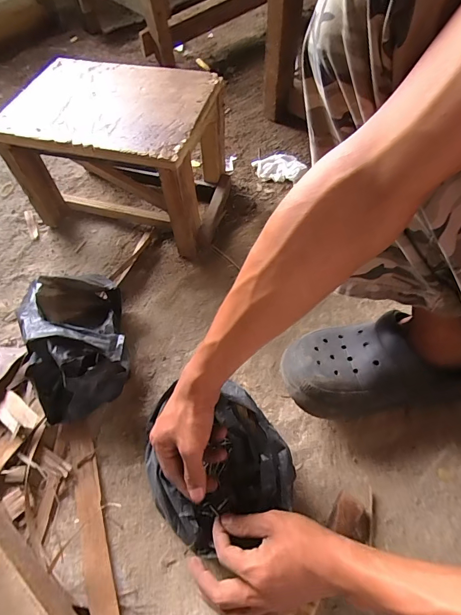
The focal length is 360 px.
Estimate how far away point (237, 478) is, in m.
0.408
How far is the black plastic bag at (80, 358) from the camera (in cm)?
50.6
